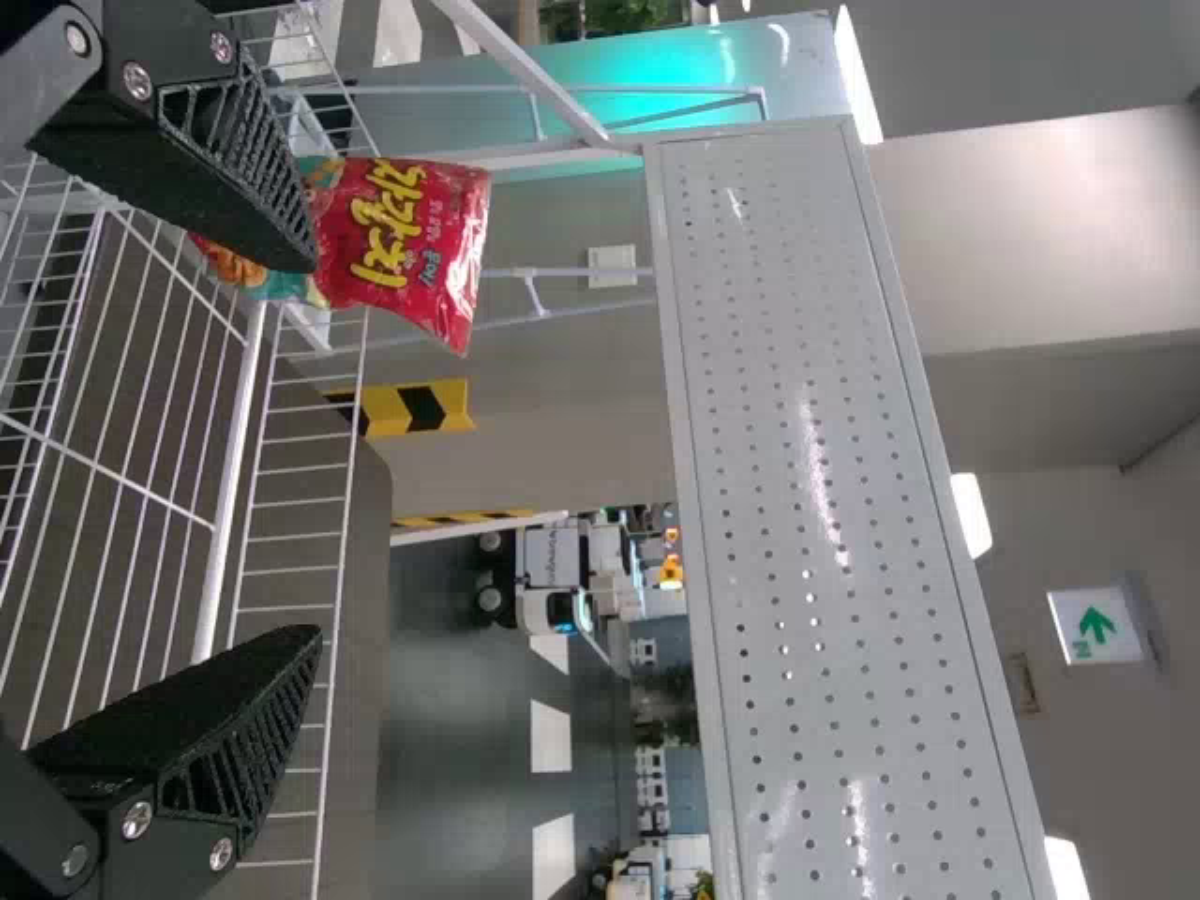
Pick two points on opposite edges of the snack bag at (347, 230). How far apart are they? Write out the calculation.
Real size ≈ 12.2 cm
Opposite edges: (326, 306), (367, 160)
Size in the image = √((367 − 326)² + (306 − 160)²) = 152 px
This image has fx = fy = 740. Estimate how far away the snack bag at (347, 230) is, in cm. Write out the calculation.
Depth = focal length × real size ÷ size in the image = 740 × 12.2 ÷ 152 = 59.4 cm
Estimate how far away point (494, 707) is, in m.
4.789
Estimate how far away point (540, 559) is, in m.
4.573
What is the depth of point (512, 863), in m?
4.852
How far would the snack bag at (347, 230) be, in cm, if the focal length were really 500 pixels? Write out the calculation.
Depth = focal length × real size ÷ size in the image = 500 × 12.2 ÷ 152 = 40.1 cm
